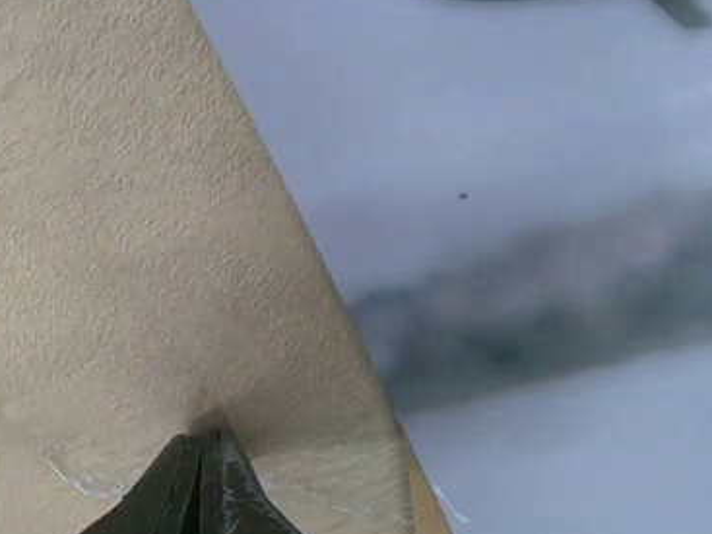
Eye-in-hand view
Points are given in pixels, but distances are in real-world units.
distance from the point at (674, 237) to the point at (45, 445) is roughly 11.3 centimeters
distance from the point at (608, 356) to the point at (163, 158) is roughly 7.1 centimeters
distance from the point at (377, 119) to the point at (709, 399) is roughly 6.5 centimeters
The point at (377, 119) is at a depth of 11.2 centimeters.
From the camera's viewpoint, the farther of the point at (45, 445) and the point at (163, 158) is the point at (45, 445).
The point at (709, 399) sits 13.0 centimeters from the camera.
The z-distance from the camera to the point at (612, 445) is 13.6 centimeters.
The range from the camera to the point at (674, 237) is 11.7 centimeters.
